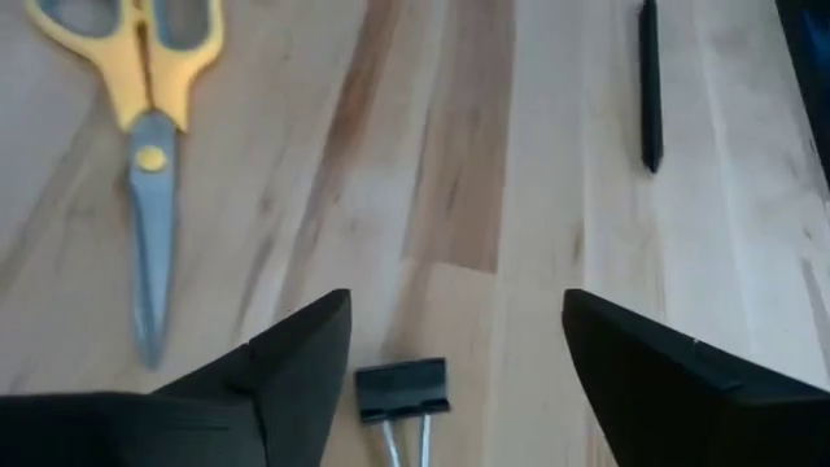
Query: To keep clear of the black pen @ column 650, row 47, which way should the gripper head, left or right, from the camera's view? Return JSON.
Result: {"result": "left"}
Query: To reach the black pen @ column 650, row 47 from the image centre, should the gripper move towards or away from the image's right edge? Return JSON.
Result: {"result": "towards"}
